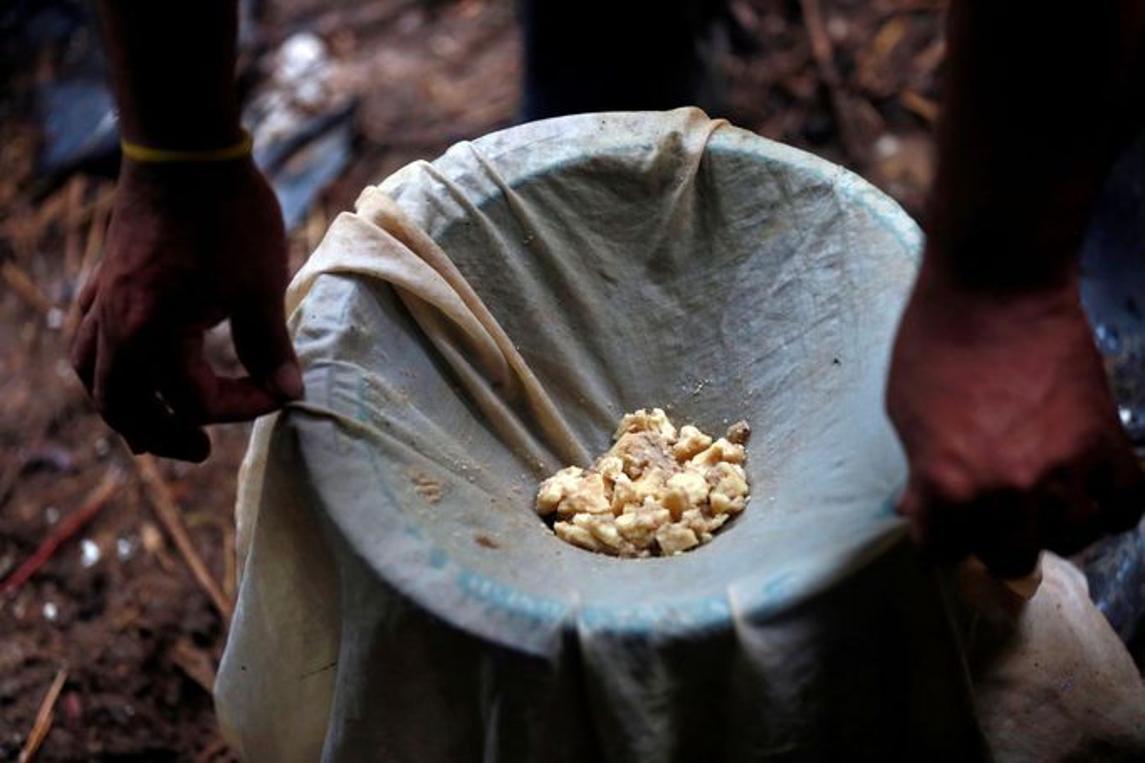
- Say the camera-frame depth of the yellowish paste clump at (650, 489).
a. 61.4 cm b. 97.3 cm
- b
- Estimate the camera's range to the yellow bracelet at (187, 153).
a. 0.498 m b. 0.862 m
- b
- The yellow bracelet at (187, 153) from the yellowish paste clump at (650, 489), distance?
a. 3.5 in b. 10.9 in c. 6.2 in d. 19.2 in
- b
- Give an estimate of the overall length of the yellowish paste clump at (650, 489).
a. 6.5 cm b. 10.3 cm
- b
